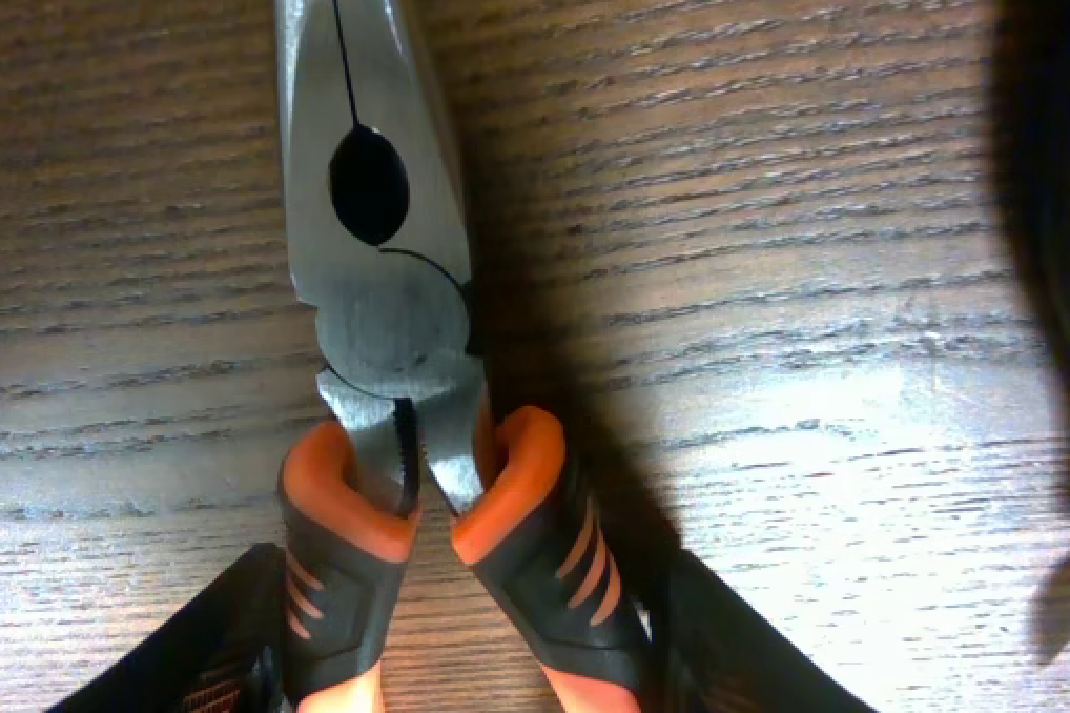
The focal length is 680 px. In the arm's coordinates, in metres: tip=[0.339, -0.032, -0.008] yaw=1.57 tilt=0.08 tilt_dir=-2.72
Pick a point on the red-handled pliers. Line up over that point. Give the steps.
Red-handled pliers: at (375, 200)
Going straight down, the gripper lands at: (468, 567)
Offset right in the image ≈ -0.010 m
Offset up in the image ≈ 0.053 m
Image right, in the arm's axes = (cos(yaw), sin(yaw)) = (cos(1.57), sin(1.57)) = (0.001, 1.000)
Image up, in the arm's axes = (-sin(yaw), cos(yaw)) = (-1.000, 0.001)
Move = offset right × image right + offset up × image up = -0.010 × (0.001, 1.000) + 0.053 × (-1.000, 0.001) = (-0.053, -0.010) m
New position = tip + move = (0.339, -0.032) + (-0.053, -0.010) = (0.286, -0.042) m
Distance to move = √((-0.053)² + (-0.010)²) = 0.054 m
Lined up before the move (within 0.02 m)? 0.054 ≥ 0.02, so no
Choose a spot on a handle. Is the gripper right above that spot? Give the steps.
Handle: at (528, 541)
Going straight down, the gripper lands at: (468, 567)
Offset right in the image ≈ 0.007 m
Offset up in the image ≈ 0.016 m
Image right, in the arm's axes = (cos(yaw), sin(yaw)) = (cos(1.57), sin(1.57)) = (0.001, 1.000)
Image up, in the arm's axes = (-sin(yaw), cos(yaw)) = (-1.000, 0.001)
Move = offset right × image right + offset up × image up = 0.007 × (0.001, 1.000) + 0.016 × (-1.000, 0.001) = (-0.016, 0.007) m
New position = tip + move = (0.339, -0.032) + (-0.016, 0.007) = (0.323, -0.025) m
Distance to move = √((-0.016)² + 0.007²) = 0.017 m
Lined up (within 0.02 m)? 0.017 < 0.02, so yes
